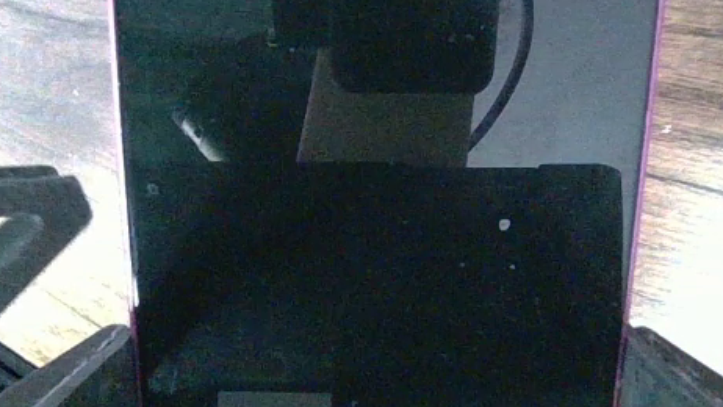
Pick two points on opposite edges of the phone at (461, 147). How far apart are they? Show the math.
Actual span ≈ 7.0 cm
Opposite edges: (122, 147), (645, 147)
Span in pixels = 645 - 122 = 523 px
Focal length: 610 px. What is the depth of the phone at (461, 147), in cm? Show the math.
Depth = focal length * actual span / span in pixels = 610 * 7.0 / 523 = 8.2 cm
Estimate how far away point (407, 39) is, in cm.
7.8
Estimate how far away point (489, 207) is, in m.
0.082
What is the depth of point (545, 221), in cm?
8.2
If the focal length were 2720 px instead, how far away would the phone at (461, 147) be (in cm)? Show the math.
Depth = focal length * actual span / span in pixels = 2720 * 7.0 / 523 = 36.4 cm
